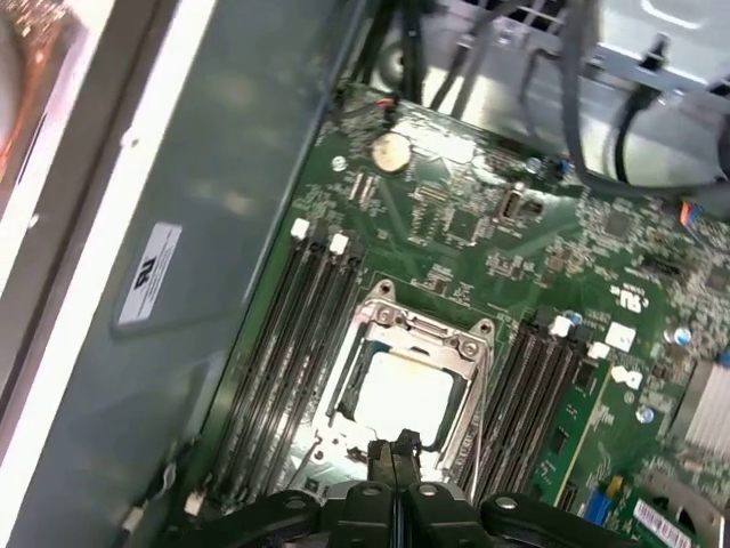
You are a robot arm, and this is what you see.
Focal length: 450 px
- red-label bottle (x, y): not in this picture
- metal socket bracket position in the image: column 376, row 308
